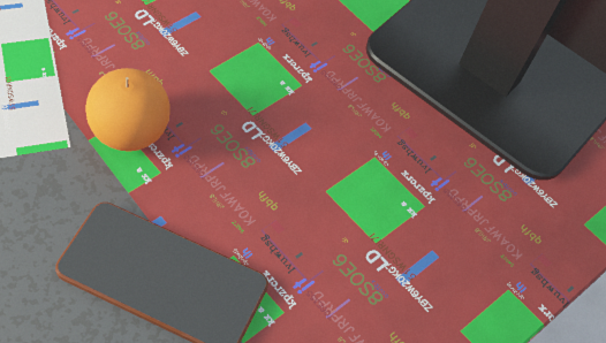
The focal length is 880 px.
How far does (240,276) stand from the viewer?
0.691m

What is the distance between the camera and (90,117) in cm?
71.4

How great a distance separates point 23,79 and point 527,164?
45.5 cm

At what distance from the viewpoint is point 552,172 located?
0.789m

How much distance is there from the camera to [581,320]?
4.970ft

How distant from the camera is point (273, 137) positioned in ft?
2.555

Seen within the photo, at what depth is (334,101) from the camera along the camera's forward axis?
2.657ft

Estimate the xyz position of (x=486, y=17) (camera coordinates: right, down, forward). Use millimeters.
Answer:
(162, -136, 784)

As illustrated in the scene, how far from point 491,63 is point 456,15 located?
8.6 cm

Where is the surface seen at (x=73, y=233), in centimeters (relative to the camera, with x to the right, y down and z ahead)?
(-18.5, 5.0, 70.0)

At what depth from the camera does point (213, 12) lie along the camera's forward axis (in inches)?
33.39

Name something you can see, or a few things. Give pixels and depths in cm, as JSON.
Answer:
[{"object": "phone", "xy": [164, 277], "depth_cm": 68.1}]

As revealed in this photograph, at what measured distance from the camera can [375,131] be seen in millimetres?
798
